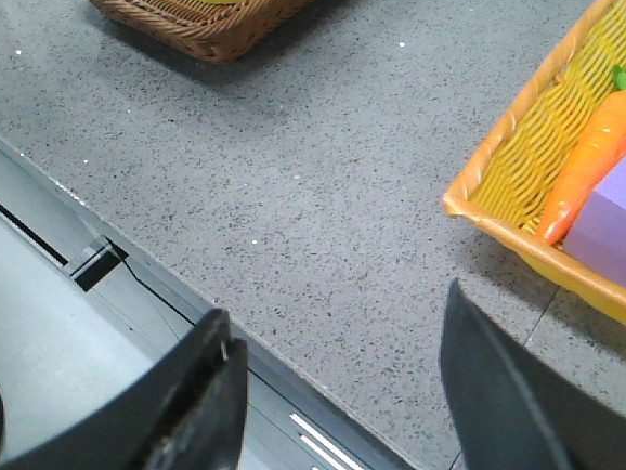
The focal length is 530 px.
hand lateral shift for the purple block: Right 15.3cm
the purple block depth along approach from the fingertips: 16.4cm
